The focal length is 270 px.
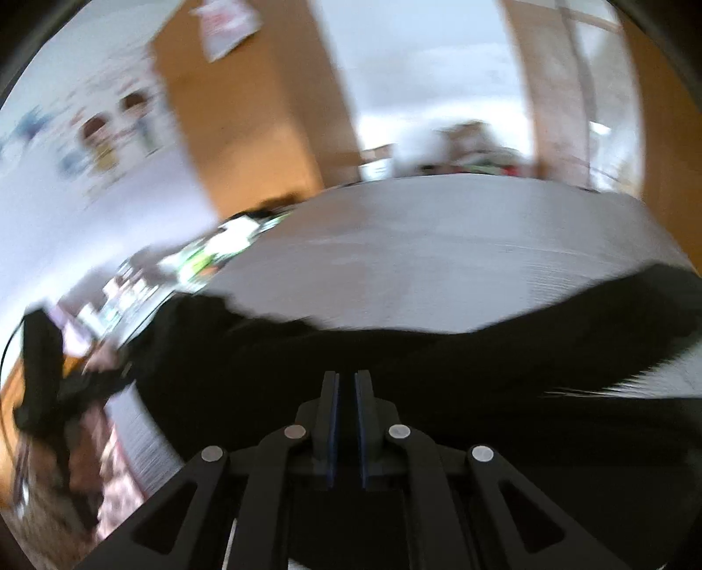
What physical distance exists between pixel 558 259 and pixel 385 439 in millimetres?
297

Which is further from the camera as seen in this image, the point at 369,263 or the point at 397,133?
the point at 397,133

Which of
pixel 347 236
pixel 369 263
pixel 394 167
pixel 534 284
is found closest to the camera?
pixel 534 284

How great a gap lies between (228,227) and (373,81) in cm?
109.9

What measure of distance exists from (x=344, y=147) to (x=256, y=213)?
637 mm

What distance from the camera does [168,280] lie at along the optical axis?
3.647ft

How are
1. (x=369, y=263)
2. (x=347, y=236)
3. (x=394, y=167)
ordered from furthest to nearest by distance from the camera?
(x=394, y=167) → (x=347, y=236) → (x=369, y=263)

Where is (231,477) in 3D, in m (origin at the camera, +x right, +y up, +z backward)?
(-0.034, -0.050, -0.062)

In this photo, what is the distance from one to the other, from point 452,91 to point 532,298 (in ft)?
4.291

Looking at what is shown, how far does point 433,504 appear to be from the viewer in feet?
0.156

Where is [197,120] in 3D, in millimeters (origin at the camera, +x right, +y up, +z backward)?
(-788, 978, -985)

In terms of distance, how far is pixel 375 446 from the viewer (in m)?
0.075

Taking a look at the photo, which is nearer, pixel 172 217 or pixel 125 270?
pixel 125 270

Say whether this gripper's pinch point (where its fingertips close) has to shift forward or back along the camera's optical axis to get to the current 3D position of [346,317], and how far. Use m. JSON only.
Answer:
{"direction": "forward", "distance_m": 0.138}

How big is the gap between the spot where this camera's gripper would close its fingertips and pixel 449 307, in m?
0.147

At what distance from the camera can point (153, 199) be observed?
3.672 feet

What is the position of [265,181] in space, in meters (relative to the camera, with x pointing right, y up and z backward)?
(-0.395, 0.598, -1.137)

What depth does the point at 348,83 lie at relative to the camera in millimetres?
1096

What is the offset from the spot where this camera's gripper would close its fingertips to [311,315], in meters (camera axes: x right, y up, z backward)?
(-0.040, 0.027, -0.157)

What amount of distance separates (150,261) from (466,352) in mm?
1565

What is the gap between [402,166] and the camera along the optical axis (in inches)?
53.26

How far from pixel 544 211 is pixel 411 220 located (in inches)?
8.87

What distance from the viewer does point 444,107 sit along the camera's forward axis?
1005 mm

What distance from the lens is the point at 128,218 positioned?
101.0 centimetres

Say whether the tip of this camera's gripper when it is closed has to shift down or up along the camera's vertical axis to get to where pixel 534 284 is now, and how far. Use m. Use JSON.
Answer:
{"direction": "up", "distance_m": 0.059}

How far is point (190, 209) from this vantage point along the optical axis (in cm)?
133.9
